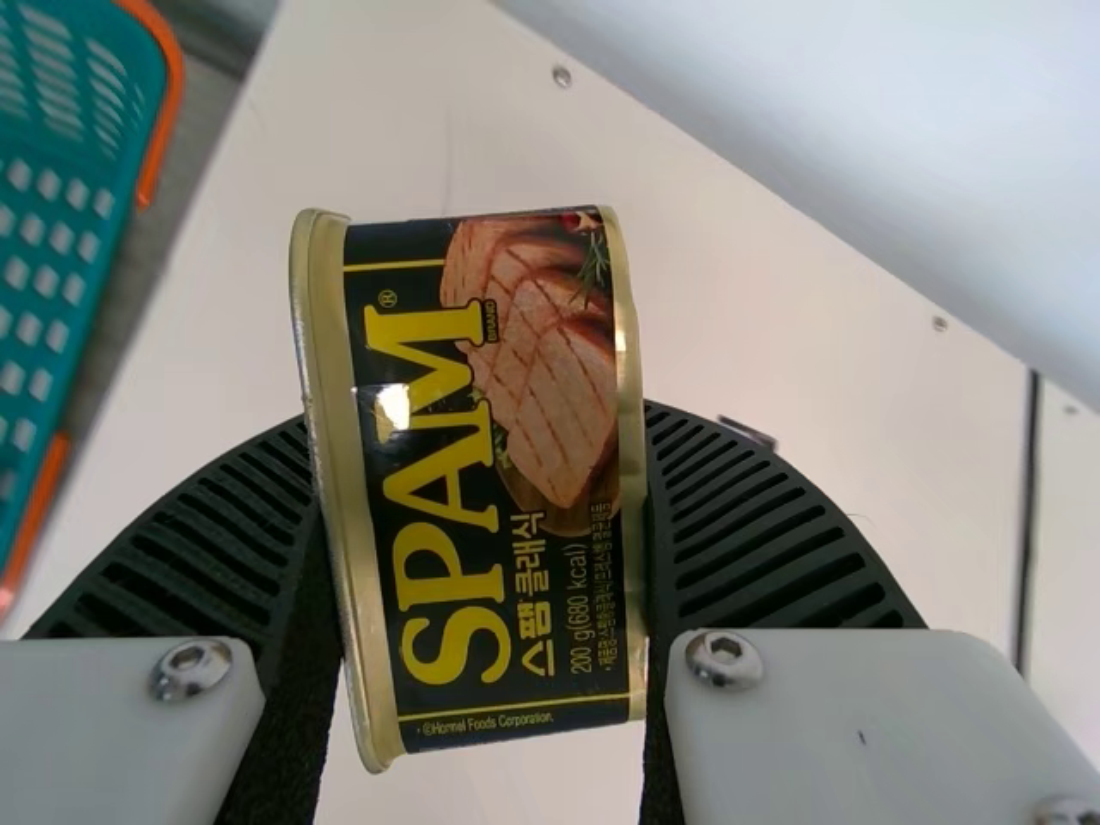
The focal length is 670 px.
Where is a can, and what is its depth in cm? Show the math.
Position in the image: (497, 480)
Opposite edges: (450, 218), (520, 736)
Apparent span = √((520 - 450)² + (736 - 218)²) = 523 px
Physical span ≈ 7.8 cm
Distance = focal length × physical span / apparent span = 670 × 7.8 / 523 = 10.0 cm
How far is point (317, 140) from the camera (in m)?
0.372
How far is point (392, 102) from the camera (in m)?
0.397
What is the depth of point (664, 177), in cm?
49.5
